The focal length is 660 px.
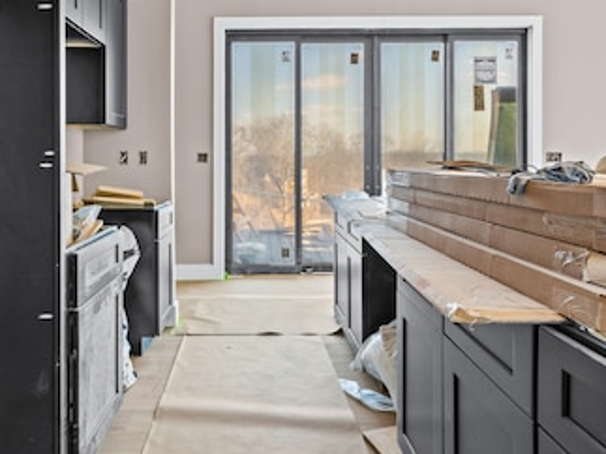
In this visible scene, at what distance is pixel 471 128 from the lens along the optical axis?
6.40 m

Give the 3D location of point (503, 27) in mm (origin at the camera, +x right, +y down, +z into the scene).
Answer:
(1893, -1903, 6270)

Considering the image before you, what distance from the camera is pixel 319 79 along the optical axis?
6.21m

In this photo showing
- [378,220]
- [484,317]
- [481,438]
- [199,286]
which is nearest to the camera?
[484,317]

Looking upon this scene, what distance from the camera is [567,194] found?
50.8 inches

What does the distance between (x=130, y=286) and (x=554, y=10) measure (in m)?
4.89

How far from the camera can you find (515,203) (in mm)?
1579

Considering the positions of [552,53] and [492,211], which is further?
[552,53]

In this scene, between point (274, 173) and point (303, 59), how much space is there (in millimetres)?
1123

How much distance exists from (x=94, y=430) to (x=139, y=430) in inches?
16.4

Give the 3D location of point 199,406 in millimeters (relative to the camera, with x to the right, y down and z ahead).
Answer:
(-476, 813, 3020)

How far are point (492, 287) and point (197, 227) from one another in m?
4.88

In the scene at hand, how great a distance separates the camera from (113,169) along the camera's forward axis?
4.32 meters

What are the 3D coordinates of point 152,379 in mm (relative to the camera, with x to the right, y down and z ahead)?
(-771, 777, 3355)

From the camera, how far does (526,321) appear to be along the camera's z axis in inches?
48.0

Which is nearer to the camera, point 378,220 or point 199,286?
point 378,220

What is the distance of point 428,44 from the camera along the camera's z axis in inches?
247

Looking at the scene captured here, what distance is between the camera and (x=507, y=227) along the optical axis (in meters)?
1.62

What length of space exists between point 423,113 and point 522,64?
3.52 feet

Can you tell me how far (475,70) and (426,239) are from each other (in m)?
4.51

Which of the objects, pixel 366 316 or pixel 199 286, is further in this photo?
pixel 199 286

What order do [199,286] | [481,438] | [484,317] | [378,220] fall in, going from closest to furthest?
[484,317]
[481,438]
[378,220]
[199,286]

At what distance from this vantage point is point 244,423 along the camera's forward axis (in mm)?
2869
